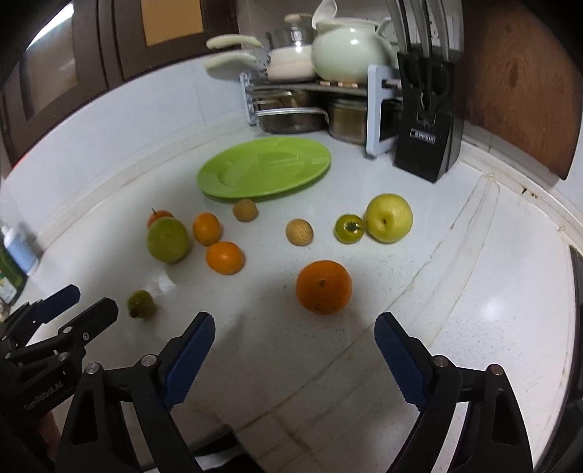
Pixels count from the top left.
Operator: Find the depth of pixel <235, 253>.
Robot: Roughly 7.9 in.
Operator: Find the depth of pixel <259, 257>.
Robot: Roughly 8.8 in.
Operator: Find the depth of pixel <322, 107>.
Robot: Roughly 17.1 in.
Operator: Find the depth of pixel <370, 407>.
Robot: Roughly 4.7 in.
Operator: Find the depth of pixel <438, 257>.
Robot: Roughly 7.9 in.
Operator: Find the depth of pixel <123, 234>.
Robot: Roughly 11.2 in.
